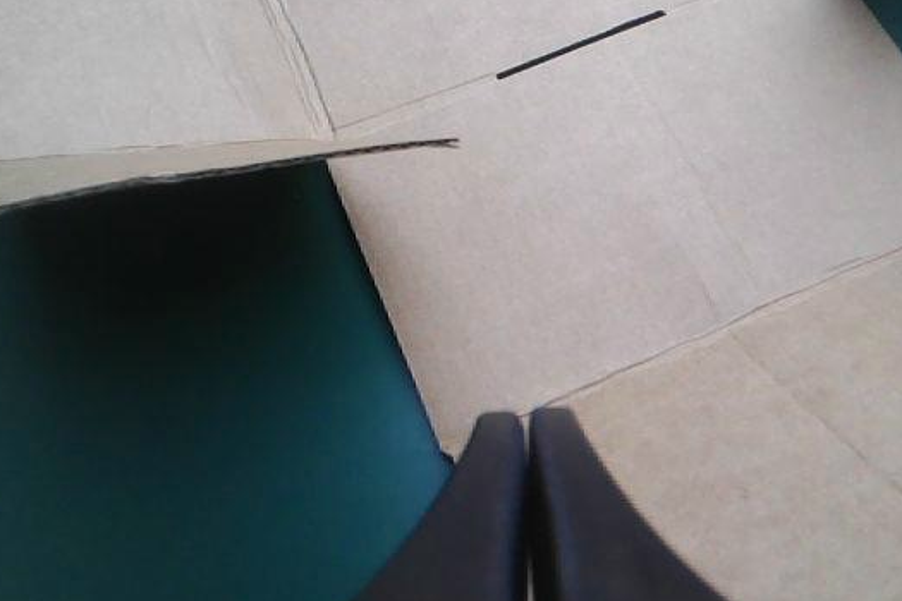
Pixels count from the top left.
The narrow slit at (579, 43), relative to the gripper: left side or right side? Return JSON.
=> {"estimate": "right"}
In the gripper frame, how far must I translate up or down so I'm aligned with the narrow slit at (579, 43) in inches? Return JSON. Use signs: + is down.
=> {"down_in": -1.5}
